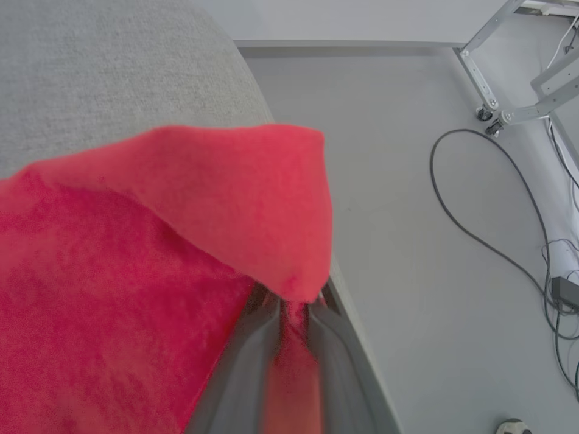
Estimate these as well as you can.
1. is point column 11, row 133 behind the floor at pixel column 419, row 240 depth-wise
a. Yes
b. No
b
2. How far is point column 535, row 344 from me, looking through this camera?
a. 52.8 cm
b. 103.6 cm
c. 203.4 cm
a
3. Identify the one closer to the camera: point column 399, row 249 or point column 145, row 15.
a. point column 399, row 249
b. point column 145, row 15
b
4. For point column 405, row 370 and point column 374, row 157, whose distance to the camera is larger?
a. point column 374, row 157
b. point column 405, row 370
a
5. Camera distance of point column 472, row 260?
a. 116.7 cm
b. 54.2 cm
b
